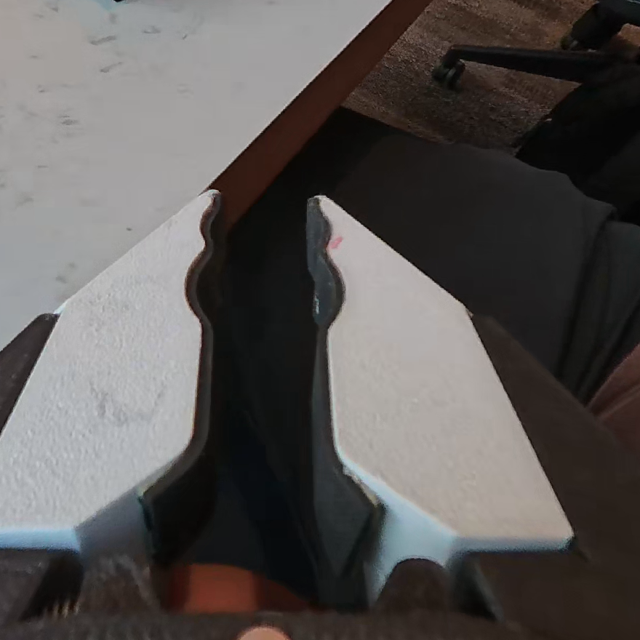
Question: From this vantage point, how far off is pixel (614, 237) in mm?
Answer: Approx. 297 mm

Question: Find how much deeper pixel (6, 188) is than pixel (177, 492) in this image. (in mm)
Answer: Approx. 63 mm

Question: How far is pixel (415, 529) from pixel (177, 492) in mm?
Answer: Approx. 28 mm

Question: How far would I have to move to get from pixel (428, 269) to pixel (614, 237) in a straight line in mm?
Answer: Approx. 103 mm

Question: I want to know how far pixel (350, 393) is from the camera. (in mm)
Answer: Approx. 83 mm

Question: Is distance camera to pixel (428, 269) smaller than 100 mm? (Y/N)
Answer: N

Question: How far does pixel (535, 557) lie from the point of view of this shot in mm?
Answer: Approx. 68 mm

Question: Tell me how far into the scene pixel (415, 529) sits, measured from the camera. (in mm)
Answer: Approx. 69 mm

